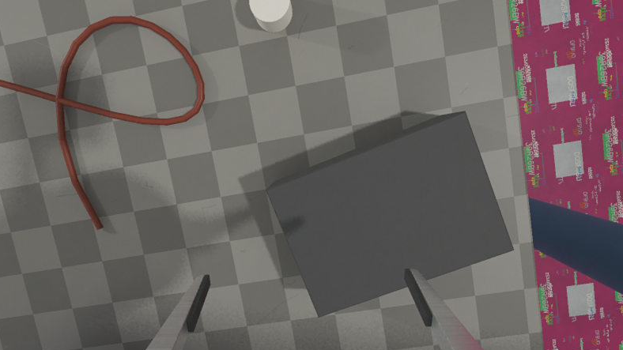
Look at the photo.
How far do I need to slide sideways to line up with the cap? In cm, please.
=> left 1.8 centimetres
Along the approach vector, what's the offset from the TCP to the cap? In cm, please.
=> 11.9 centimetres
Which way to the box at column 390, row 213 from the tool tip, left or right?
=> right
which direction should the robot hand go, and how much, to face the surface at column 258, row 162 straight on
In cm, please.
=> left 2.8 centimetres and up 0.5 centimetres
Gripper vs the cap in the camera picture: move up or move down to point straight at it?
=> up
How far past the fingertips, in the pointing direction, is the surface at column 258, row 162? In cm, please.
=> 12.2 centimetres
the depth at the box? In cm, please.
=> 20.6 centimetres
